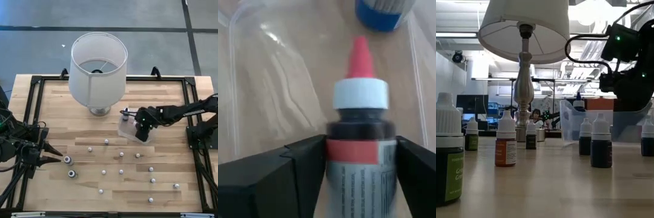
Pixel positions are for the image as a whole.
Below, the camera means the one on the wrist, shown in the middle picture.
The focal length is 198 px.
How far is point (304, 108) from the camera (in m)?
0.13
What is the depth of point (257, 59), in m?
0.13
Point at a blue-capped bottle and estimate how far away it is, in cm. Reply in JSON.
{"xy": [382, 13], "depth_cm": 11.0}
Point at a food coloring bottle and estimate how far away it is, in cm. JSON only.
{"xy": [361, 129], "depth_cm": 8.6}
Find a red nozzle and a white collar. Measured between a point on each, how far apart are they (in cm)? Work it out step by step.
Red nozzle: pixel (359, 57), depth ≈ 9.7 cm
White collar: pixel (361, 94), depth ≈ 9.0 cm
Gap in the image plane ≈ 1.9 cm
Depth gap = 9.7 − 9.0 = 0.7 cm
Distance = √(gap in the image plane² + depth gap²) = √(1.9² + 0.7²) = 2.0 cm
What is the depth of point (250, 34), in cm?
13.5
